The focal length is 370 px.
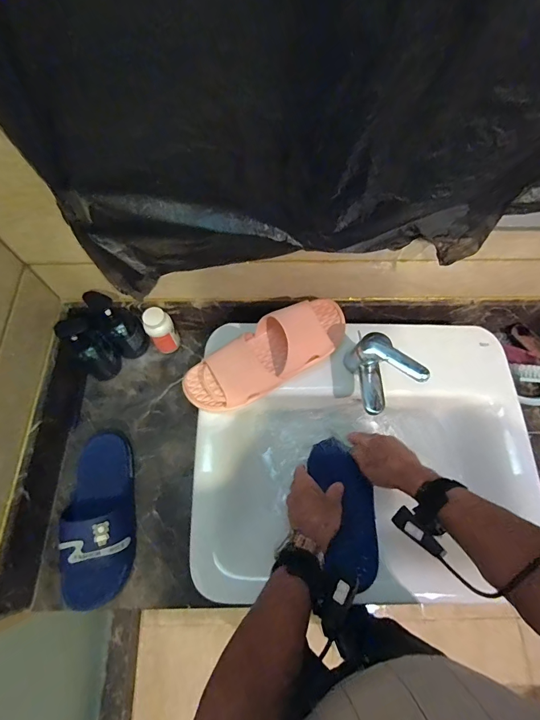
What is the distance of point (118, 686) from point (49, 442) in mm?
831

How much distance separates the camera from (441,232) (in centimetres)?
46.4

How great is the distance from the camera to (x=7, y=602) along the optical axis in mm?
544

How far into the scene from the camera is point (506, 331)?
78.2 cm

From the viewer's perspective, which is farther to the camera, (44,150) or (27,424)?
(27,424)

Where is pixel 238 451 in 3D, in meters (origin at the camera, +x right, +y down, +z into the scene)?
(-0.055, 0.160, 0.642)

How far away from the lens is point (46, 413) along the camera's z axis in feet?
2.10

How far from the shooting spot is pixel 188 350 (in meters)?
0.78

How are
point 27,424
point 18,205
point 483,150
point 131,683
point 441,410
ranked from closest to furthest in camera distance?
point 483,150 → point 18,205 → point 27,424 → point 441,410 → point 131,683

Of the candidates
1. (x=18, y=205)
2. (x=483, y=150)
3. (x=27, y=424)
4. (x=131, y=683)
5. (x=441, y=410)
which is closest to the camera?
(x=483, y=150)

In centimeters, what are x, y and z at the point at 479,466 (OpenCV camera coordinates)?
(36.0, 18.2, 63.2)

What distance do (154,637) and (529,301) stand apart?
1364mm

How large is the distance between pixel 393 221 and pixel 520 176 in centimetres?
13.1

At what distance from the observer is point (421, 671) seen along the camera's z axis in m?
0.32

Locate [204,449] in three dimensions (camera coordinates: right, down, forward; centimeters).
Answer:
(-10.8, 14.8, 61.2)

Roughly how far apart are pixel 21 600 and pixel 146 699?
31.94 inches

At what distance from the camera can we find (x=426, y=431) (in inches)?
26.99

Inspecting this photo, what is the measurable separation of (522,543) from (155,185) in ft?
1.82

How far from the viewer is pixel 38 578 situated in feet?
1.96

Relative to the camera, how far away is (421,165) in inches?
14.48

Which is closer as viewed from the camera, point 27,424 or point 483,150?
point 483,150

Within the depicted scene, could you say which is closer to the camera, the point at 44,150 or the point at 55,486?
the point at 44,150

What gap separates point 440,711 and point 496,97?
48.6cm
